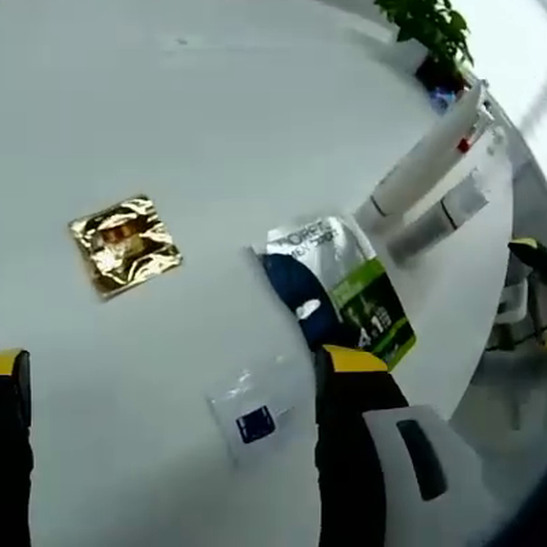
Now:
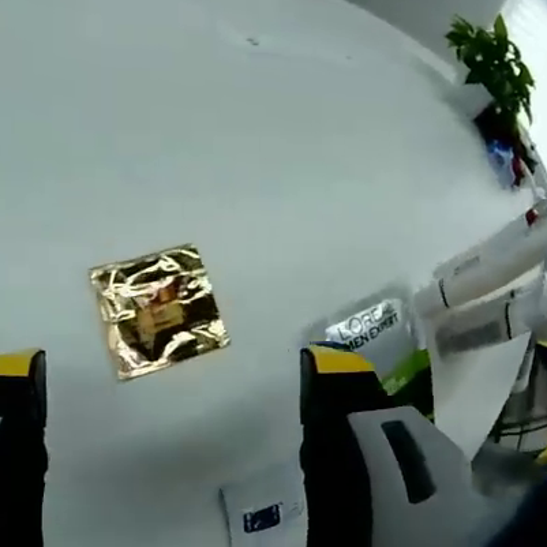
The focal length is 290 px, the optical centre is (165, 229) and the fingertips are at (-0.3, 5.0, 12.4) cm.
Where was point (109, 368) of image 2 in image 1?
[92, 292]
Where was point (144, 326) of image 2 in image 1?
[114, 256]
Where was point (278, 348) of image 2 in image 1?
[228, 262]
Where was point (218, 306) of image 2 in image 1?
[171, 234]
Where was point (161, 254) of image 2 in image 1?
[120, 204]
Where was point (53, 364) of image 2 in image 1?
[47, 299]
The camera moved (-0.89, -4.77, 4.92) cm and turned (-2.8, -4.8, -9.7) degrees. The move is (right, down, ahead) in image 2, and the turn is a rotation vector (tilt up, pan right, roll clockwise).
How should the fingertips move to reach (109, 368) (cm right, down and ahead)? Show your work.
In image 1: (92, 292)
Lens distortion: too large to triangulate
Depth ≈ 13.7 cm
Right of the camera ≈ -2.9 cm
Down from the camera ≈ 7.3 cm
From the fingertips = (right, down, depth) − fingertips = (-2.9, 7.3, 13.7) − (-0.3, 5.0, 12.4) = (-2.6, 2.3, 1.3) cm
Between the fingers? no
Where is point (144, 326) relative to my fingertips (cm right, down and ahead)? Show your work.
In image 1: (114, 256)
Lens distortion: small
With the camera's turn undone = (114, 256) rotated by (2.8, 4.8, 9.7) degrees = (136, 235)
Parallax in y = 235 − 326 = -91 px
Pixels from centre = 235 − 229 = 6 px
Depth = (focal length × move down − pixels from centre × move ahead) / parallax = (290 × (-4.77) − 6 × 4.92) / (-91) = (-1383.3 − 29.52) / (-91) = -1412.82 / (-91) = 15.5 cm
Right of the camera ≈ -1.2 cm
Down from the camera ≈ 5.4 cm
From the fingertips = (right, down, depth) − fingertips = (-1.2, 5.4, 15.5) − (-0.3, 5.0, 12.4) = (-0.9, 0.4, 3.1) cm
Between the fingers? no
